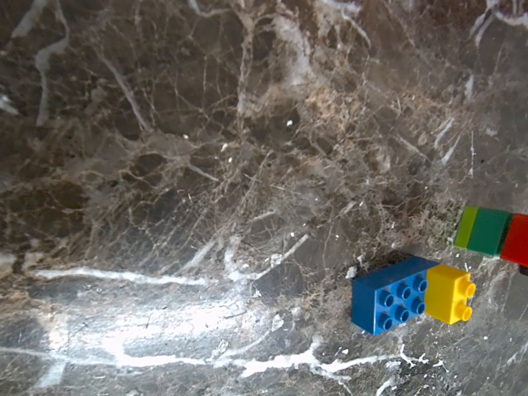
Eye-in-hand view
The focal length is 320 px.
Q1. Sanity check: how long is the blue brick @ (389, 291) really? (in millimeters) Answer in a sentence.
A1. I make the blue brick @ (389, 291) about 55 millimeters.

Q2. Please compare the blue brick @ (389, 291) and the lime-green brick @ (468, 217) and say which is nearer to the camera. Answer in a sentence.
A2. I'd say the blue brick.

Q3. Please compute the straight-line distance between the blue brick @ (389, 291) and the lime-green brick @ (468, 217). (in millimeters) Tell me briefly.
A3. Approximately 109 millimeters.

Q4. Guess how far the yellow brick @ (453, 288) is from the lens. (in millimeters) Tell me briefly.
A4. About 204 millimeters from the camera.

